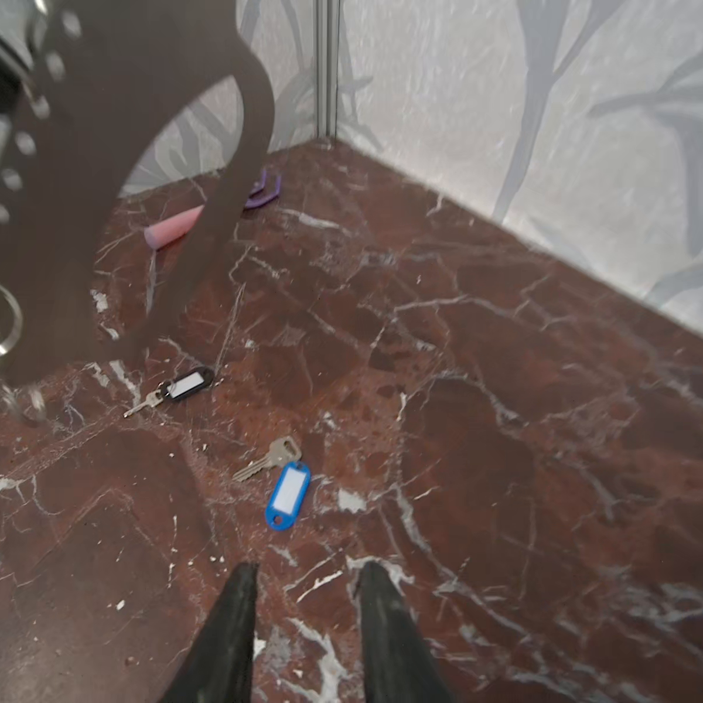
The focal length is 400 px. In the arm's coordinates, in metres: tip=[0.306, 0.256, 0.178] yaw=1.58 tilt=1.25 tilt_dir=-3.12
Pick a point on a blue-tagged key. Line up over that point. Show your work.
Blue-tagged key: at (284, 506)
Spot straight below the gripper: (311, 690)
Error right in the picture ≈ -0.017 m
Error up in the picture ≈ 0.095 m
Picture right, in the arm's axes = (cos(yaw), sin(yaw)) = (cos(1.58), sin(1.58)) = (-0.009, 1.000)
Picture up, in the arm's axes = (-sin(yaw), cos(yaw)) = (-1.000, -0.009)
Move = error right × picture right + error up × picture up = -0.017 × (-0.009, 1.000) + 0.095 × (-1.000, -0.009) = (-0.095, -0.018) m
Target = tip + move = (0.306, 0.256) + (-0.095, -0.018) = (0.211, 0.238) m
Distance to move = √((-0.095)² + (-0.018)²) = 0.097 m
Lined up before the move (within 0.02 m)? 0.097 ≥ 0.02, so no
